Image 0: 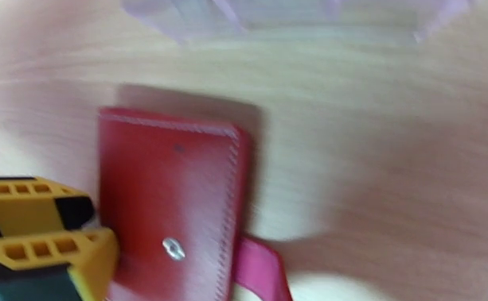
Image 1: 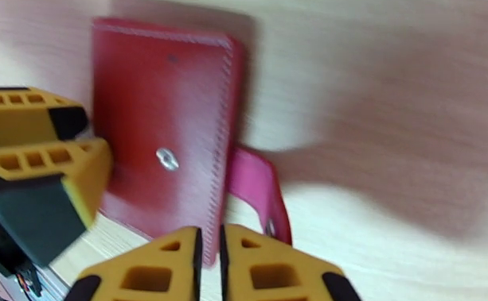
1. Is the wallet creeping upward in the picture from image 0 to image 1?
Yes.
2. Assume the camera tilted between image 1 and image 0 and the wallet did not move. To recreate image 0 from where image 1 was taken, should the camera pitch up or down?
Up.
